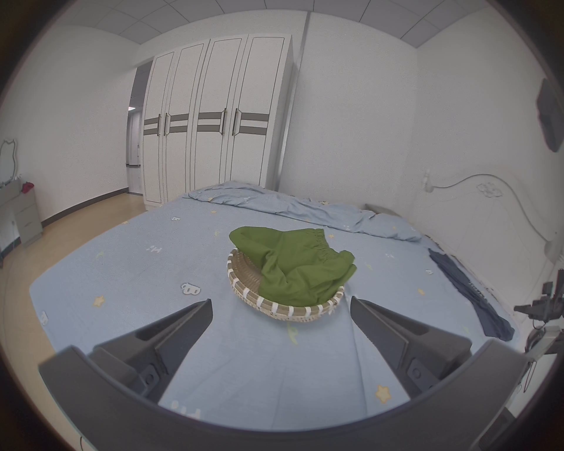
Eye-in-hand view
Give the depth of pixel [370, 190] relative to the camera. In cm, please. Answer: 173.2 centimetres.
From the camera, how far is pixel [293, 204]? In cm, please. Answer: 92.3 centimetres.
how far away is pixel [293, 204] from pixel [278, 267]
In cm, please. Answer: 65.3 centimetres.
